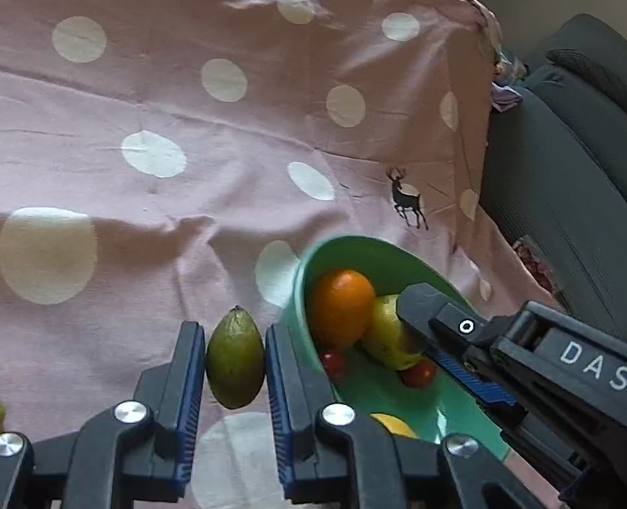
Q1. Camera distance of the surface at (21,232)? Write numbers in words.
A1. eight inches

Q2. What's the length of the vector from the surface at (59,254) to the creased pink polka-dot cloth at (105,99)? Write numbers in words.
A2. nine inches

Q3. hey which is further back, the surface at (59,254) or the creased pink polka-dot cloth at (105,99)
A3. the creased pink polka-dot cloth at (105,99)

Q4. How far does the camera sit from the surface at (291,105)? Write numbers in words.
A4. twenty-two inches

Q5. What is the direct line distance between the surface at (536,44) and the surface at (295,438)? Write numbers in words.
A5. fifty-five inches

